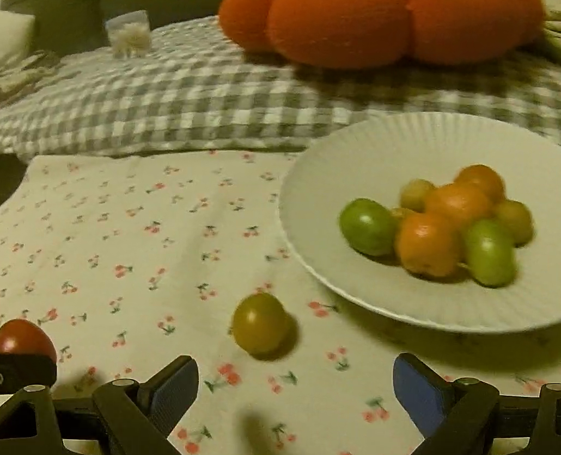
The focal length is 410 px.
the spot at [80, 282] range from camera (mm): 276
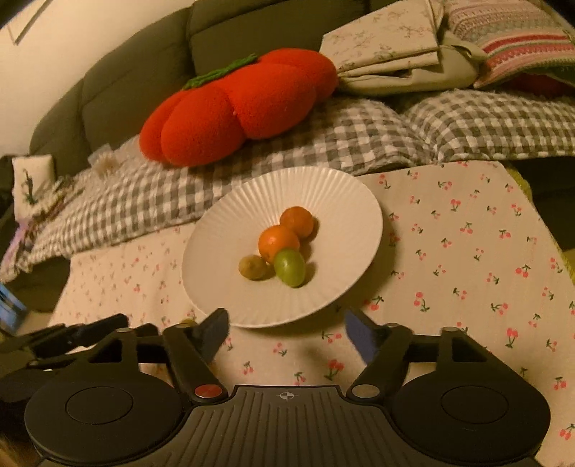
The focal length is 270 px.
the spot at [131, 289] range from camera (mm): 339
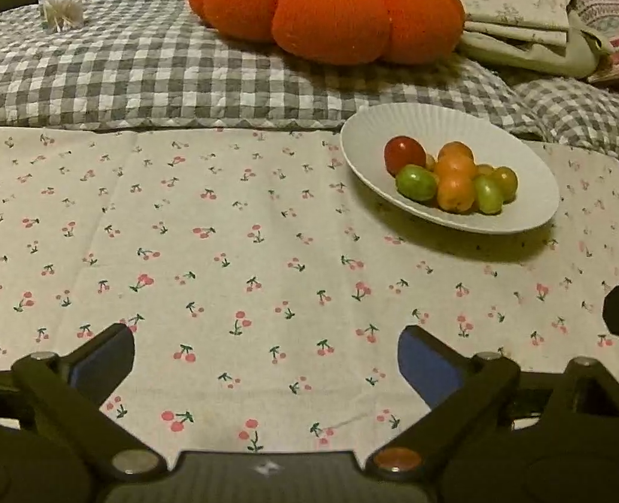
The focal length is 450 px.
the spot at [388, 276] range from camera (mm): 323
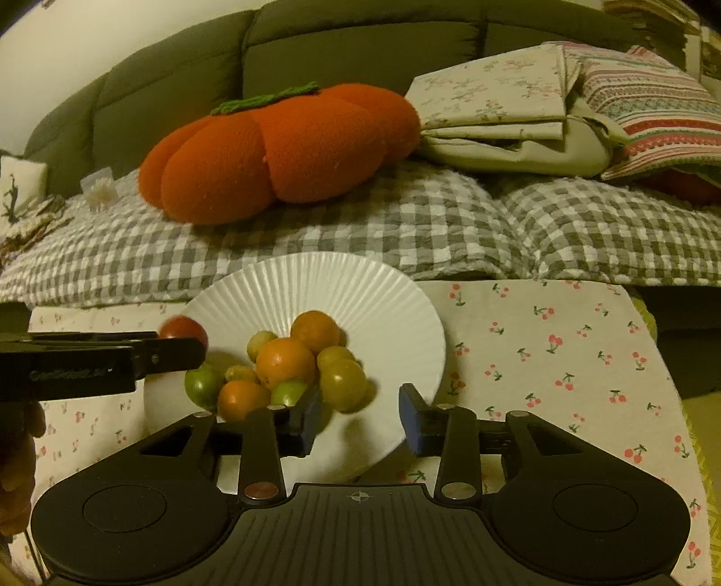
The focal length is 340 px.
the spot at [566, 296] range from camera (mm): 250
